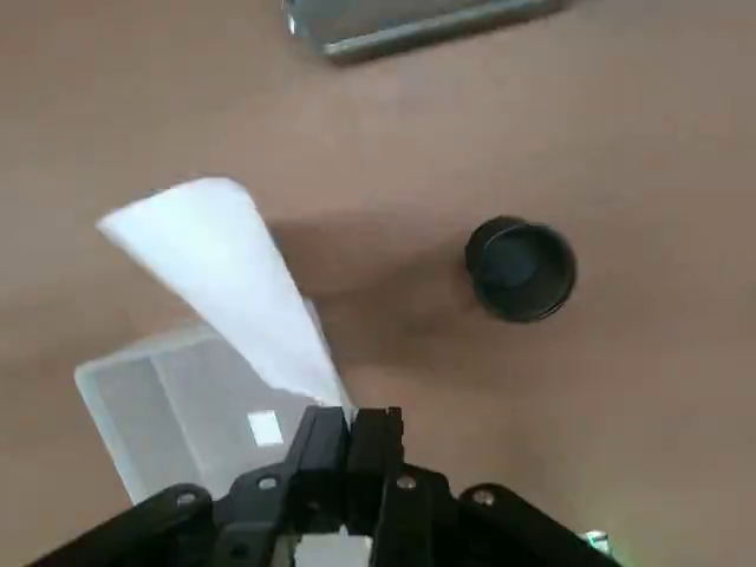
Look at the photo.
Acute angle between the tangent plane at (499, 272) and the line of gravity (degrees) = 88
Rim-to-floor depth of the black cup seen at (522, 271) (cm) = 9.3
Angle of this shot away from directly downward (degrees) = 15
